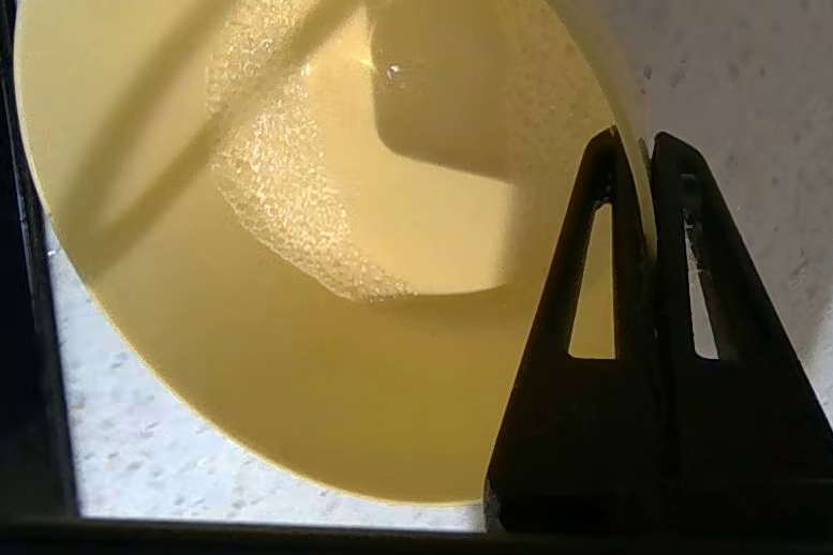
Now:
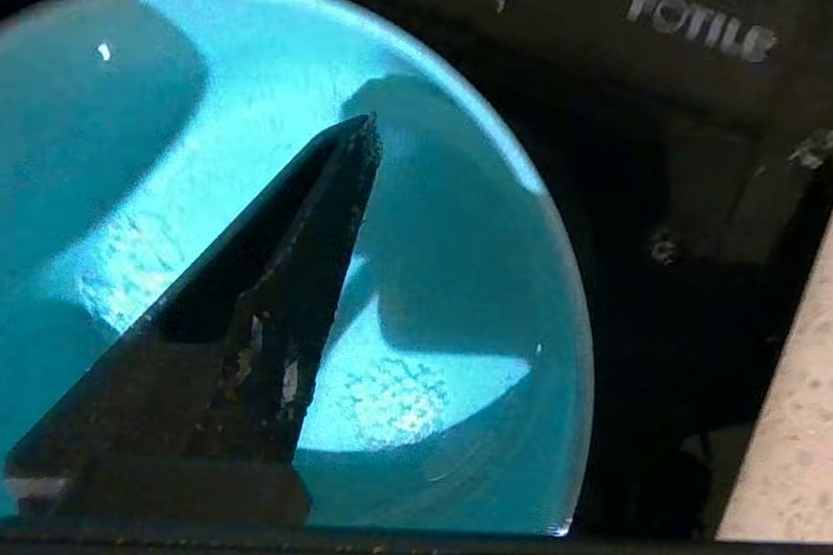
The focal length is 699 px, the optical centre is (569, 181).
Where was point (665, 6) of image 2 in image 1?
out of view
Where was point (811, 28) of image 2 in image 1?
out of view
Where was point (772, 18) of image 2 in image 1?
out of view
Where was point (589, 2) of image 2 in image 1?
out of view
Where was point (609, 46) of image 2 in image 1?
out of view
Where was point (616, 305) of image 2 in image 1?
out of view
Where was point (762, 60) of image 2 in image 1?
out of view
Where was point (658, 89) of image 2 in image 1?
out of view
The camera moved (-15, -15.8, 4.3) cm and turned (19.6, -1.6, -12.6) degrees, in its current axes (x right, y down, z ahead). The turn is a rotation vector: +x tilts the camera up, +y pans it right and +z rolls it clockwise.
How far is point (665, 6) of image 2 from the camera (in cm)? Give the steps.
Match in image 1: out of view, so can't triangulate
Depth ≈ 16.1 cm
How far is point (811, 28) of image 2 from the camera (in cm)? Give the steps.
Match in image 1: out of view, so can't triangulate
Depth ≈ 16.1 cm
